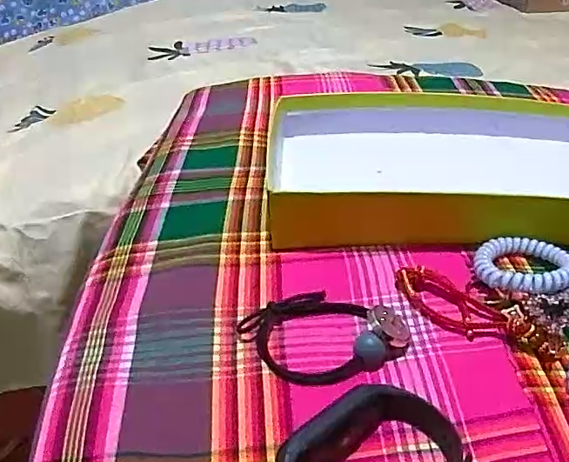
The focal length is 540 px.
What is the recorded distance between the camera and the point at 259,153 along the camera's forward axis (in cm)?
37.8

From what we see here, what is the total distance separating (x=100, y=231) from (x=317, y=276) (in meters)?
0.328

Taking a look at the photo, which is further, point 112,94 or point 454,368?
point 112,94

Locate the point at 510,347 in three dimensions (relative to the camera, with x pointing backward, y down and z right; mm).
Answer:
(-212, 48, 97)

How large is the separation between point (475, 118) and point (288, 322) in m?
0.245

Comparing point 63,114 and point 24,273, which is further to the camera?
point 63,114

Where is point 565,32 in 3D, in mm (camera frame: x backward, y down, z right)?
(-1154, -545, 654)

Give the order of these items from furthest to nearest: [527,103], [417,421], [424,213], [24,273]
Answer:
1. [24,273]
2. [527,103]
3. [424,213]
4. [417,421]

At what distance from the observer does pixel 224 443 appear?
0.603ft

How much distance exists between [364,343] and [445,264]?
7.9cm

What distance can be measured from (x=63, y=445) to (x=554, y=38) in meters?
1.234

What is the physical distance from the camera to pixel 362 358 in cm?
20.7

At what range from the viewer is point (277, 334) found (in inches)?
9.00

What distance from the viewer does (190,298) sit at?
0.251 m

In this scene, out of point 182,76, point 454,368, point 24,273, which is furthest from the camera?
point 182,76

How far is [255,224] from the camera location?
0.302 meters

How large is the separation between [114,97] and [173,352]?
63.4 centimetres

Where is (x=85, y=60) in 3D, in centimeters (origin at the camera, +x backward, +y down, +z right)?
(-98.7, -35.9, -39.9)

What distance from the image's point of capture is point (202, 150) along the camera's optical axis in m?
0.389

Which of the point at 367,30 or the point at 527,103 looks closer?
the point at 527,103

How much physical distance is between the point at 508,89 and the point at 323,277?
34.9cm

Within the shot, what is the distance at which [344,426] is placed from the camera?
0.568 ft

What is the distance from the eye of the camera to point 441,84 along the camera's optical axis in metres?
0.492
